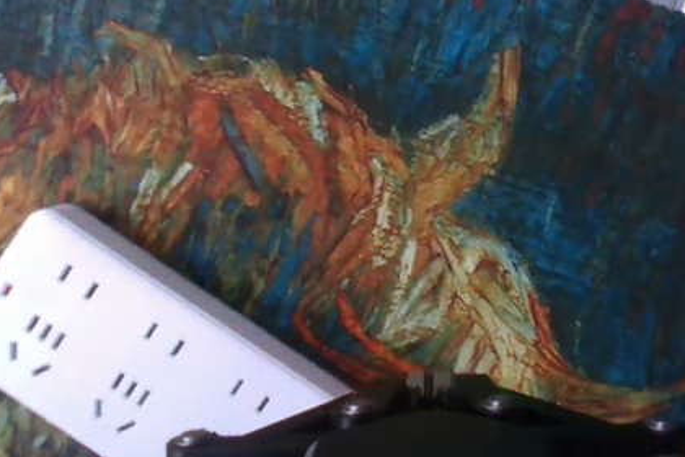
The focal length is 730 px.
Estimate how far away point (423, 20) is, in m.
0.321
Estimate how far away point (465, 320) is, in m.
0.328
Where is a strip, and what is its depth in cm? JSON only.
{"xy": [129, 353], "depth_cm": 30.0}
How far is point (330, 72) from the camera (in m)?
0.322
